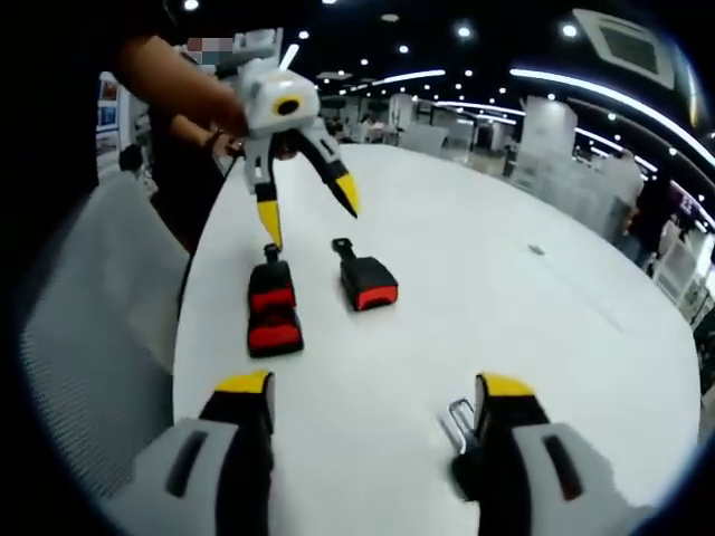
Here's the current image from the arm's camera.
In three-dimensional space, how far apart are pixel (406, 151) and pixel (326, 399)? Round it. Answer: 1.57 m
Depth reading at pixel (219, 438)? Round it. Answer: 0.07 m
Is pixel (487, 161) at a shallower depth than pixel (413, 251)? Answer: no
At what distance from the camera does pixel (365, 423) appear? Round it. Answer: 0.15 m
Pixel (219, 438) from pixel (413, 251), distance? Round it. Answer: 0.33 m
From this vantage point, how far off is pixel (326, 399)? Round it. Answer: 0.17 m
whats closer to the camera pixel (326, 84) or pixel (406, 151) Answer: pixel (406, 151)
